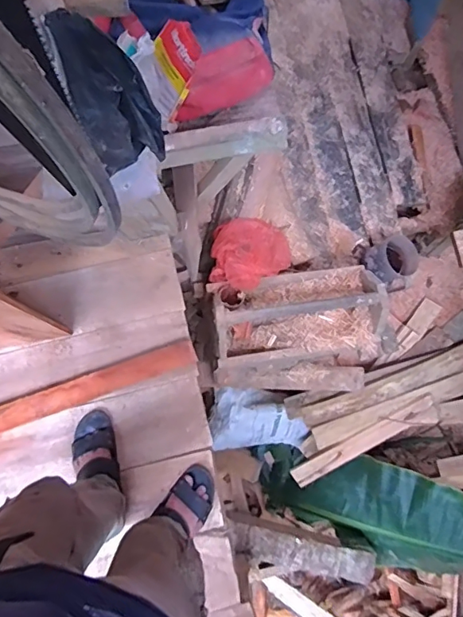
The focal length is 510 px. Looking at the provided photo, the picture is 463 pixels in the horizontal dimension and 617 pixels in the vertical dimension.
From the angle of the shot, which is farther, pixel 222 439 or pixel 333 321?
pixel 222 439

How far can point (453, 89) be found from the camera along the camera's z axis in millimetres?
1797

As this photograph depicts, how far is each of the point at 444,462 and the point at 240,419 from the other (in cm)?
87.3

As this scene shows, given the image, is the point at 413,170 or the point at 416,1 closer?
the point at 416,1

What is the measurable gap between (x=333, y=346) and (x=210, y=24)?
92.2 centimetres

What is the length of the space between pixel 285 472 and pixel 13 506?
1783 mm

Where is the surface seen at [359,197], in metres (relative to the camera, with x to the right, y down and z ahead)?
(0.467, -0.404, 1.811)

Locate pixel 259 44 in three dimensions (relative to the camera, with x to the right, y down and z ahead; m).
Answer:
(0.058, -0.538, 0.992)

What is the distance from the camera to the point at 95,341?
4.478 feet

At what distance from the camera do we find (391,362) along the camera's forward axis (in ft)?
7.445

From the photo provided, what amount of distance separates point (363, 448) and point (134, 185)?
1735 mm

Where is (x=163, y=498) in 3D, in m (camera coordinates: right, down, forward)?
(-0.162, 0.452, 1.294)

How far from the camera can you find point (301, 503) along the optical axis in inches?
95.75

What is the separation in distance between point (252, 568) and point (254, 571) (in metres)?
0.011

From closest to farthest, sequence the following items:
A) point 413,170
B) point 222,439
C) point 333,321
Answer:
point 333,321, point 413,170, point 222,439

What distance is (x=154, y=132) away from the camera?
71.4 centimetres

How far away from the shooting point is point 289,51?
75.16 inches

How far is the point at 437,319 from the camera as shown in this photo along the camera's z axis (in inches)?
89.09

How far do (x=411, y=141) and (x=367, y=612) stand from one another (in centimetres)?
201.3

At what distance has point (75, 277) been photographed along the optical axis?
137.9cm

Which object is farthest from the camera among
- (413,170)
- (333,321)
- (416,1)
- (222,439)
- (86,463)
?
(222,439)

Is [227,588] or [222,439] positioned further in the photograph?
[222,439]

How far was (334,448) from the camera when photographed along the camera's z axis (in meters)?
2.175
